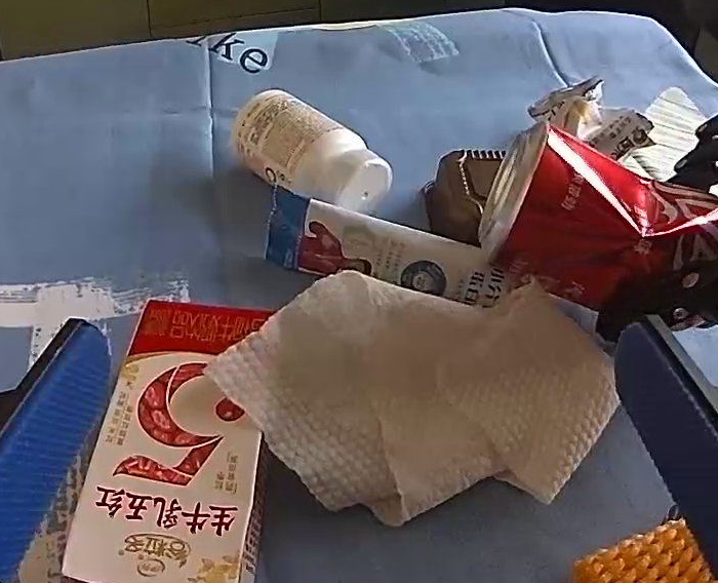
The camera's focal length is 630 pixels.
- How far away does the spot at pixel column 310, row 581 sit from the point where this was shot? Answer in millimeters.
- Approximately 193 millimeters
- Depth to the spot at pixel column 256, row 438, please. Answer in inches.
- Approximately 7.6 inches
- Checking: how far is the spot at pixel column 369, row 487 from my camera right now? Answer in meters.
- Approximately 0.206 meters
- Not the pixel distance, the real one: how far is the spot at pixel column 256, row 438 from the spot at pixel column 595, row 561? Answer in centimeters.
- Approximately 11.6 centimeters
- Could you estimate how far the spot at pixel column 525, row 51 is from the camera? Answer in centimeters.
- Approximately 45.7 centimeters
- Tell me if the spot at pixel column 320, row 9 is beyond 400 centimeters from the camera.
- Nope
